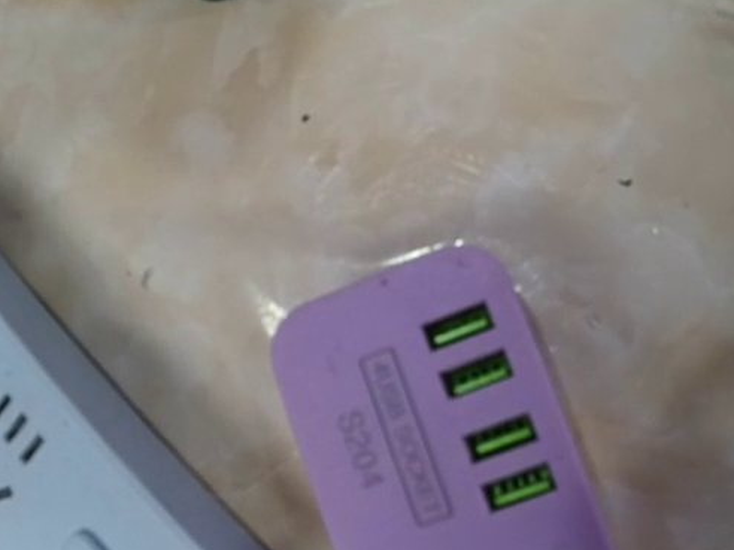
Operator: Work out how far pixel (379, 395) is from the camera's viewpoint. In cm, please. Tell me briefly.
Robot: Around 14.0cm.
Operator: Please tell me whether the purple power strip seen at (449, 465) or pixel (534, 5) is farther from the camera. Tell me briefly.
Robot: That would be pixel (534, 5).
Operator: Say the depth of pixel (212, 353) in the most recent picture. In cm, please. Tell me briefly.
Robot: Somewhere near 18.1cm.
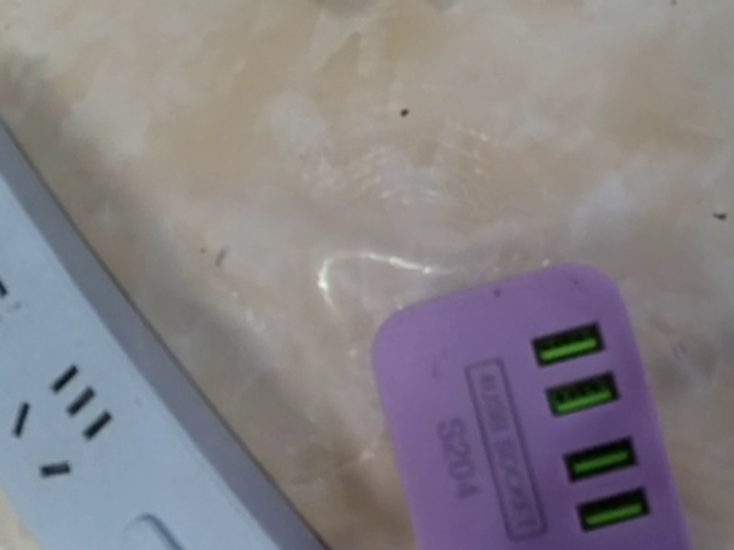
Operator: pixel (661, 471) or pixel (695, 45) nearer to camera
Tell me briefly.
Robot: Pixel (661, 471), I think.
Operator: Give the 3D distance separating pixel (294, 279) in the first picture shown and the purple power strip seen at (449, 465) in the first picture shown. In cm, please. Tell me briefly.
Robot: Straight line: 6.4cm.
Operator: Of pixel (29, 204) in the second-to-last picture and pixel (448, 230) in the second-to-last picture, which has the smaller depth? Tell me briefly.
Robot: Pretty sure it's pixel (448, 230) in the second-to-last picture.
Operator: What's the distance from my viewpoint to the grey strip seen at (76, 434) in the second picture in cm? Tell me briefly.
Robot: Its depth is about 15.4cm.
